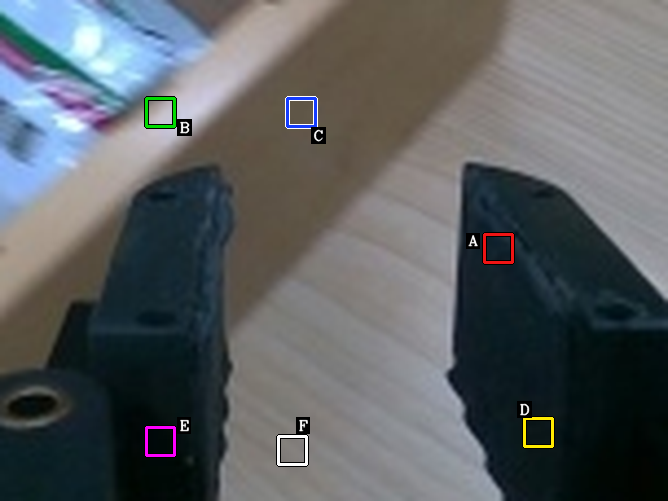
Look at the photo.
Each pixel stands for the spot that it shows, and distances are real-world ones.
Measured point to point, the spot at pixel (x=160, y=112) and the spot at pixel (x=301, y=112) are 36 millimetres apart.
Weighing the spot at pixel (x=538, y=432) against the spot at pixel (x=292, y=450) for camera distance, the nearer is the spot at pixel (x=538, y=432).
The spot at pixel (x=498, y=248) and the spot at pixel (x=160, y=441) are 35 millimetres apart.
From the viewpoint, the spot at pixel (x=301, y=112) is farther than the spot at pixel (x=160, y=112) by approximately 27 millimetres.
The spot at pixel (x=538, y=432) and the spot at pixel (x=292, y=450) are 132 millimetres apart.
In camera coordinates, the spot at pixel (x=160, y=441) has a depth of 74 millimetres.
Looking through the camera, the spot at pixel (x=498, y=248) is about 88 millimetres away.
